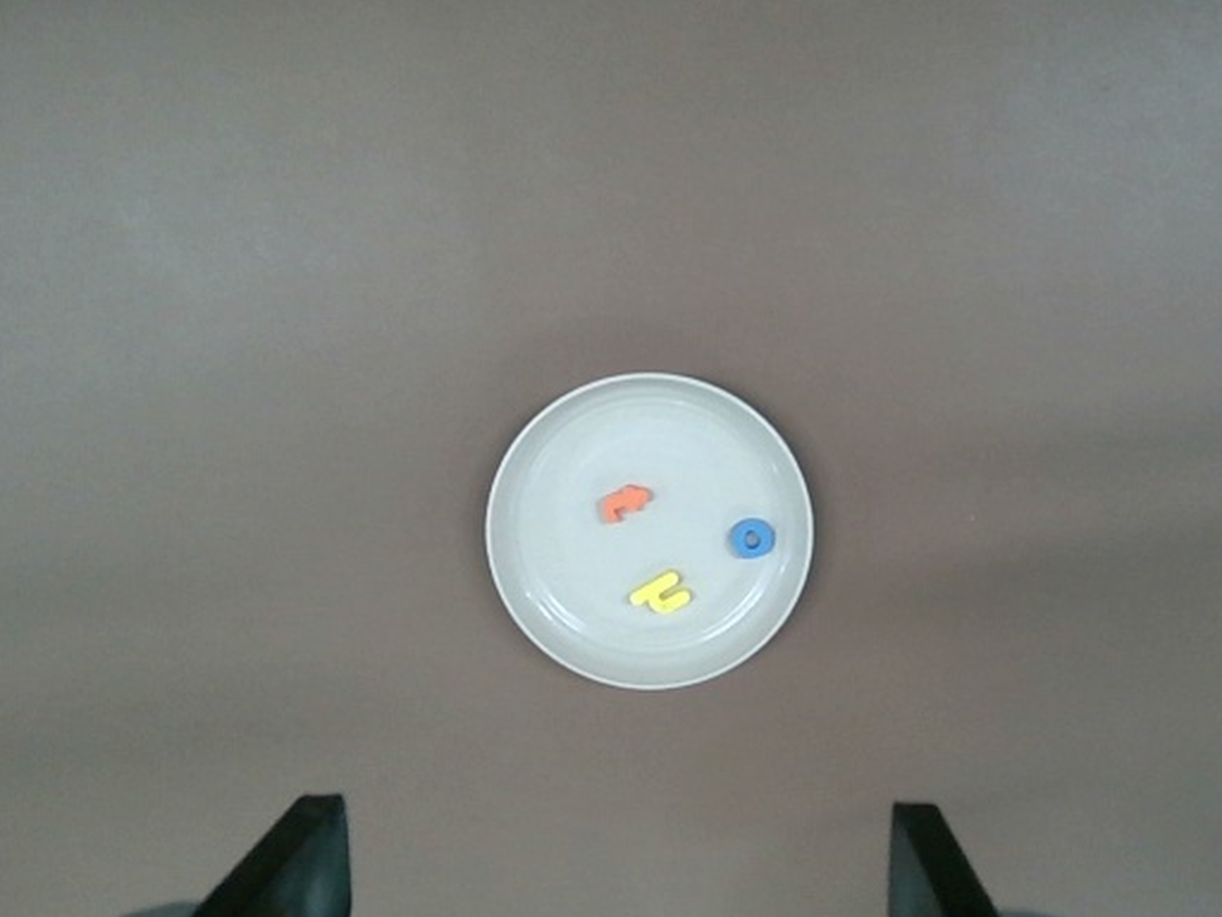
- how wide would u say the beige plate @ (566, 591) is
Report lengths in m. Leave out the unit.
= 0.199
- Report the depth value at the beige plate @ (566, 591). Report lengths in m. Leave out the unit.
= 0.588
